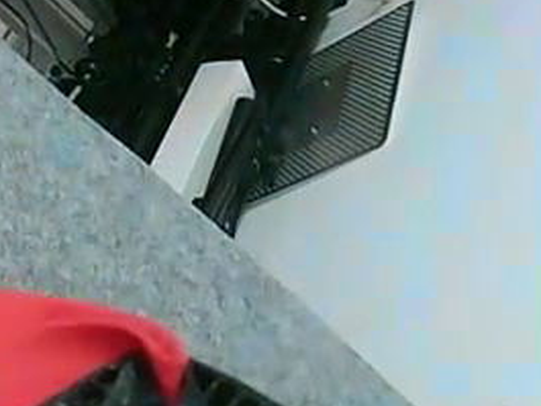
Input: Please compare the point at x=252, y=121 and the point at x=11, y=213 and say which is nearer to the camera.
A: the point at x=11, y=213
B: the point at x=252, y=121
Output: A
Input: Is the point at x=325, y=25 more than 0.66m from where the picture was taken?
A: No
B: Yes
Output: B
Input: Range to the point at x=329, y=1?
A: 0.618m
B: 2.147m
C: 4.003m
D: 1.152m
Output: D
